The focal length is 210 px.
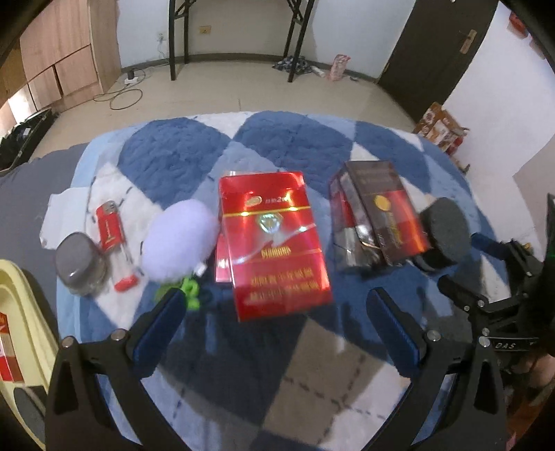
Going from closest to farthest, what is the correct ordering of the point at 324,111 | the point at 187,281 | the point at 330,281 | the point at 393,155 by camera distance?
the point at 187,281 → the point at 330,281 → the point at 393,155 → the point at 324,111

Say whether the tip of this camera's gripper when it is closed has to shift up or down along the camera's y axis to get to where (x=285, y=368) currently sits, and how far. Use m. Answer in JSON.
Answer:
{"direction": "down", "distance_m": 0.065}

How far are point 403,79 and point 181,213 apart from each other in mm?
2035

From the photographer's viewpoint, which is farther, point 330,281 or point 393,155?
point 393,155

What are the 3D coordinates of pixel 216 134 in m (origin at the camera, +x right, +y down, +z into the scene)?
(-0.062, -0.098, 0.199)

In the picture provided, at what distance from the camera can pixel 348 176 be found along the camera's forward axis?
6.16 inches

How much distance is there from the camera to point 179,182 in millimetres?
171

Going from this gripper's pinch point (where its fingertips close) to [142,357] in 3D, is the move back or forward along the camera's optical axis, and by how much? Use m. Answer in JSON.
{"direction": "back", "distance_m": 0.075}

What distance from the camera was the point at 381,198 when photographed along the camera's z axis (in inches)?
5.83

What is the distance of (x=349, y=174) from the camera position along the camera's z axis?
0.156m

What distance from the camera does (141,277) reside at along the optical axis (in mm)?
134

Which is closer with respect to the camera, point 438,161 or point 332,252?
point 332,252

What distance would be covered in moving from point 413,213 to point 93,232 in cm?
27.5

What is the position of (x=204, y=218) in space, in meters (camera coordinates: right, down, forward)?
(-0.041, -0.006, 0.119)

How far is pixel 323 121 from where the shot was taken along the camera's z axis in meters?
0.233

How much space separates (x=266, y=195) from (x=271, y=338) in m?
0.098

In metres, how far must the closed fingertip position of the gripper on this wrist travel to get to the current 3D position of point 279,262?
0.023

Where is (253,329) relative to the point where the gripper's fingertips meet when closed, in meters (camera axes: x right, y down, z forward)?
(-0.016, 0.036, 0.008)

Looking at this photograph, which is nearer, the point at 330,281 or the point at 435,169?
the point at 330,281

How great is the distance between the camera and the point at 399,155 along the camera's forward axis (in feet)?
0.773

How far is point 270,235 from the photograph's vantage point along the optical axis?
119 mm

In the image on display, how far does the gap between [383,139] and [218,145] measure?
0.212 meters

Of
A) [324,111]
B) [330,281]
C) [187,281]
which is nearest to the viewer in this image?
[187,281]

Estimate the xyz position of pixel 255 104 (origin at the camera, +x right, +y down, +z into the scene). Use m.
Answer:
(-0.109, -0.651, 0.973)

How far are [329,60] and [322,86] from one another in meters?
0.470

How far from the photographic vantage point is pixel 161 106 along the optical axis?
2.861ft
